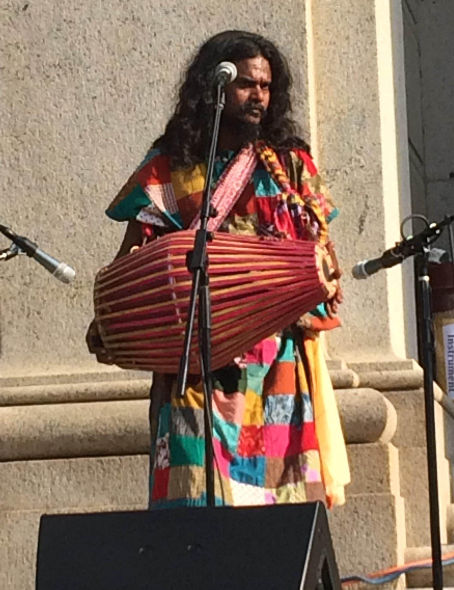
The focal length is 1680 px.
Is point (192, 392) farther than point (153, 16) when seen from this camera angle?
No

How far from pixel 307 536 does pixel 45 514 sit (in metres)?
0.64

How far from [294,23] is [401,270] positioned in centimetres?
115

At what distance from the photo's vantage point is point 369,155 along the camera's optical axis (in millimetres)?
6879

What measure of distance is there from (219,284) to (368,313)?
2.03 metres

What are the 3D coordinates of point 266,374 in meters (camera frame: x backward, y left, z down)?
(-4.99, -0.12, 0.24)

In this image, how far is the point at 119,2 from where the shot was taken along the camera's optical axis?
7.07 metres

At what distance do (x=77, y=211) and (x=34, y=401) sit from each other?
2.67ft

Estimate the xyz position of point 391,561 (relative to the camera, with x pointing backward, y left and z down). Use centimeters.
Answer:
(-608, -60, 97)

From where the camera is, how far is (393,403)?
655cm

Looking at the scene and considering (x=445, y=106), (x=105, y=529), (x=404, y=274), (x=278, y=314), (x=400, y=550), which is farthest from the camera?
(x=445, y=106)

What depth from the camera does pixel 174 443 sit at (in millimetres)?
4895

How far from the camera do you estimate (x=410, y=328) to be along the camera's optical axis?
287 inches

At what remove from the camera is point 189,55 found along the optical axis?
22.9 feet

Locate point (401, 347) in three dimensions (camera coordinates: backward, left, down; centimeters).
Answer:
(-693, -72, 22)

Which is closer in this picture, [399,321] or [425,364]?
[425,364]

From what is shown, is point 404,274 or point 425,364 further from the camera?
point 404,274

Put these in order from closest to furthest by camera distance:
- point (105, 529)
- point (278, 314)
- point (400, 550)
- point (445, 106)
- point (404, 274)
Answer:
point (105, 529), point (278, 314), point (400, 550), point (404, 274), point (445, 106)

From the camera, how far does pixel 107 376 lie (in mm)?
6734

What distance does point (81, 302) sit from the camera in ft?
22.5

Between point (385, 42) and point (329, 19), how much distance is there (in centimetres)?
29

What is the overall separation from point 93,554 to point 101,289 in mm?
1367

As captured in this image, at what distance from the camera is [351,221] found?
6.82 m
